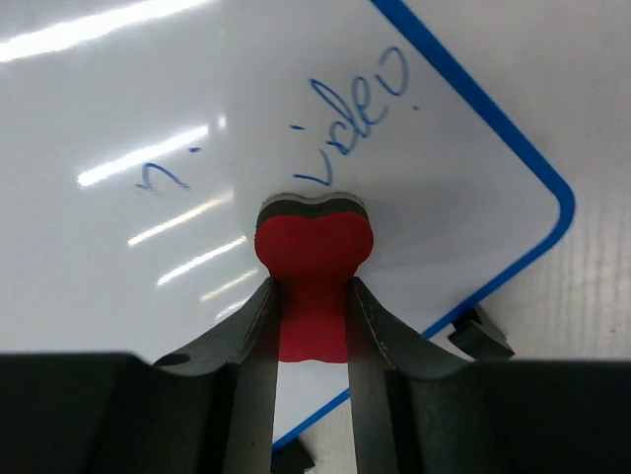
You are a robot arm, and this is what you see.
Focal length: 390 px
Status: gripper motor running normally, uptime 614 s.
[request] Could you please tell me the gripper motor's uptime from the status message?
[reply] The gripper motor's uptime is 614 s.
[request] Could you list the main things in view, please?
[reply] Whiteboard, red eraser, black gripper fingers, dark blocks
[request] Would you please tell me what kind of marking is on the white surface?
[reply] There is handwriting in blue ink on the white surface.
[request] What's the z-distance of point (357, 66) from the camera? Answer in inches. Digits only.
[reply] 4.5
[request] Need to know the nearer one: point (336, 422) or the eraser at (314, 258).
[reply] eraser at (314, 258)
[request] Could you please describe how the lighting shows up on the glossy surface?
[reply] Bright streaks of light are reflected on the left side of the glossy white surface.
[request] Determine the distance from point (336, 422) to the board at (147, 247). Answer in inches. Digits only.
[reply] 6.2
